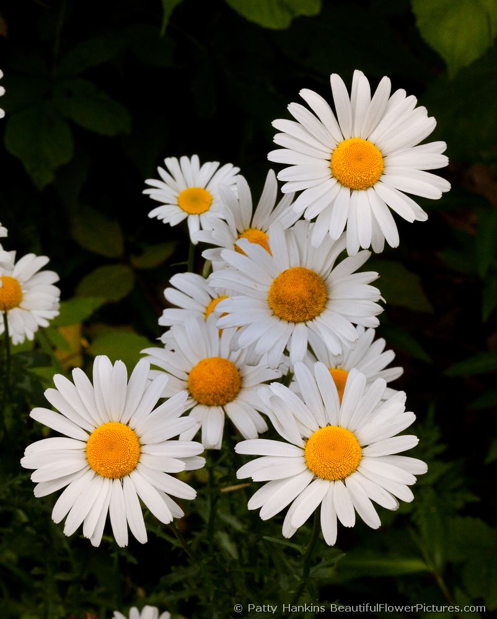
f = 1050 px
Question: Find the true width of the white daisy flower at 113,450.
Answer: roughly 0.064 m

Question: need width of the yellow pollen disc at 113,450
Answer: roughly 0.019 m

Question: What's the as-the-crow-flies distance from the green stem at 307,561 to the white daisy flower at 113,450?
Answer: roughly 0.079 m

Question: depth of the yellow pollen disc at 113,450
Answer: roughly 0.355 m

